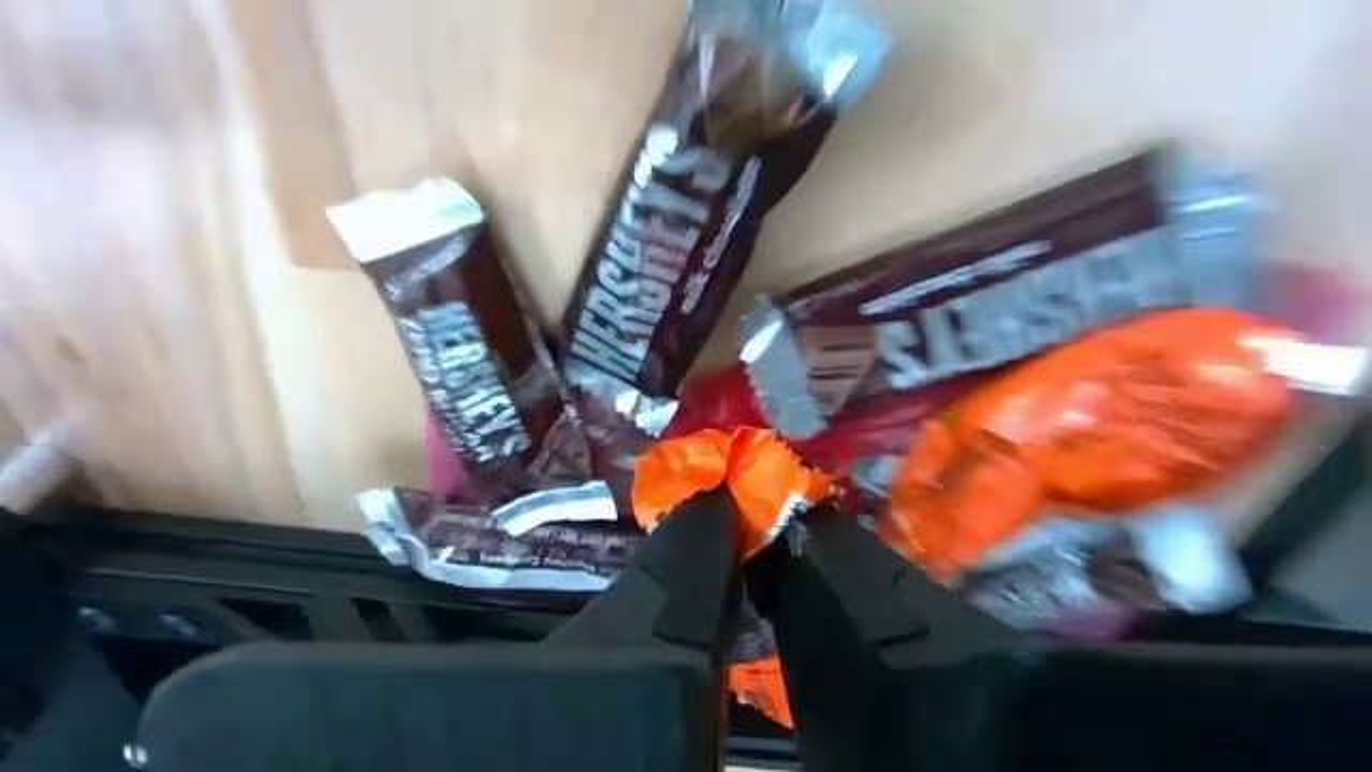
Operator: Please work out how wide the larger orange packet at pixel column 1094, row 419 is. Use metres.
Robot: 0.03 metres.
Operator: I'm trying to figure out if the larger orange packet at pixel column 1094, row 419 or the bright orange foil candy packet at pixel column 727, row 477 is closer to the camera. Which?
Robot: The bright orange foil candy packet.
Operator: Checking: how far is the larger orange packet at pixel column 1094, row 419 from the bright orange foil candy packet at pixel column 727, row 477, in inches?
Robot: 3 inches.
